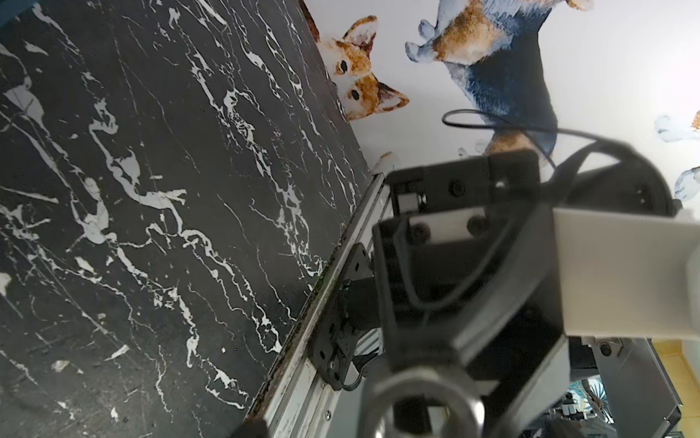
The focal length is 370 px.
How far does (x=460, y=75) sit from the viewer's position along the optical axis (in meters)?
0.582

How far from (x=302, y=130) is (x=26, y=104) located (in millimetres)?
286

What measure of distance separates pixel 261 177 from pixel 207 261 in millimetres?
113

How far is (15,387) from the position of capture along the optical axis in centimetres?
21.5

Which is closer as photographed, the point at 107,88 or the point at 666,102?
the point at 107,88

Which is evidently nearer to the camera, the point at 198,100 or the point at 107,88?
the point at 107,88

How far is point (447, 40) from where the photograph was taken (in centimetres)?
56.7

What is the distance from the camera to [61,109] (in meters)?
0.266

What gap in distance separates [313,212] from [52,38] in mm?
273

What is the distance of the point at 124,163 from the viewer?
29.2 cm

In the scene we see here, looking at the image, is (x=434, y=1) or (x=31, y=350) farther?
(x=434, y=1)

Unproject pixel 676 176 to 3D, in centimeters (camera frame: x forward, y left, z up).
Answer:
(53.6, -54.0, 6.6)

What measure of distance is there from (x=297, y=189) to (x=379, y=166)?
0.275 m

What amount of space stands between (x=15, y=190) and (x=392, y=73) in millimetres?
503

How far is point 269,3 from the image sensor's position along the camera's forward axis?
0.501 meters

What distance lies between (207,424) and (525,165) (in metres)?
0.283

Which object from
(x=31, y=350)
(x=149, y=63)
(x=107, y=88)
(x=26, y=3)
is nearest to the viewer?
(x=26, y=3)

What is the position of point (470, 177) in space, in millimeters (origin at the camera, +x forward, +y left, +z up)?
(169, -57, 18)

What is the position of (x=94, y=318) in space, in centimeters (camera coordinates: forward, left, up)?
(25.1, 15.0, -5.7)

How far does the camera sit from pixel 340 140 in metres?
0.589

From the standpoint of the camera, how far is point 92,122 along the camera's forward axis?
0.280m

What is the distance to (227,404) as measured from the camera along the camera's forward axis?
1.032ft

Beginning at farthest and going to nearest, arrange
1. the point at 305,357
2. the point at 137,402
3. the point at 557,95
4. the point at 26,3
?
the point at 557,95 > the point at 305,357 > the point at 137,402 > the point at 26,3
